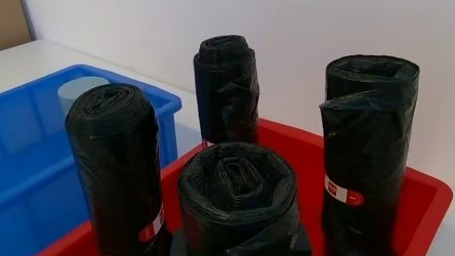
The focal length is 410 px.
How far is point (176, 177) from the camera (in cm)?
30.1
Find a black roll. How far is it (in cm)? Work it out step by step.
Position in the image: (237, 186)
Edges: (186, 238), (297, 229)
Apparent span = sqrt((297 - 186)**2 + (238 - 229)**2) = 111 px
True span ~ 3.7 cm
Distance = focal length * true span / apparent span = 410 * 3.7 / 111 = 13.7 cm
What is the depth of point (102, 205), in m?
0.202
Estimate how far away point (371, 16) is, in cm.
34.9
